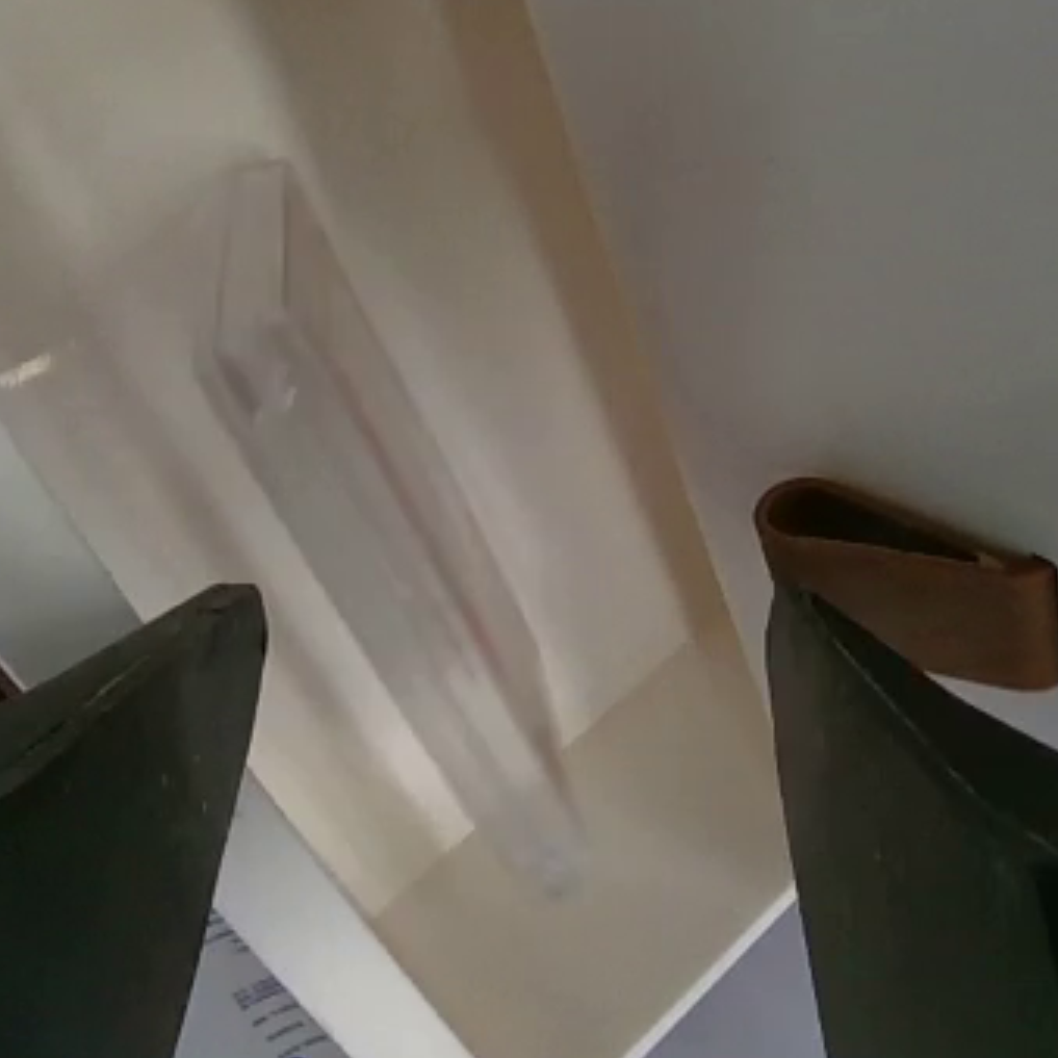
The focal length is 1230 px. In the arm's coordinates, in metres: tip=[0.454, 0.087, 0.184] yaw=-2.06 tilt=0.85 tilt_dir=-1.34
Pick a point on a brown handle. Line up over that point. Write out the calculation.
Brown handle: pixel (969, 610)
Where the gripper would land: (222, 439)
Offset right in the picture ≈ 0.033 m
Offset up in the picture ≈ 0.005 m (as if seen from straight overhead; perspective puts the point's pixel below the landing spot)
Picture right, in the arm's axes = (cos(yaw), sin(yaw)) = (cos(-2.06), sin(-2.06)) = (-0.470, -0.883)
Picture up, in the arm's axes = (-sin(yaw), cos(yaw)) = (0.883, -0.470)
Move = offset right * picture right + offset up * picture up = 0.033 * (-0.470, -0.883) + 0.005 * (0.883, -0.470) = (-0.011, -0.031) m
New position = tip + move = (0.454, 0.087) + (-0.011, -0.031) = (0.443, 0.056) m
Length of the move = sqrt((-0.011)^2 + (-0.031)^2) = 0.033 m
Lined up already (within 0.02 m)? 0.033 >= 0.02, so no
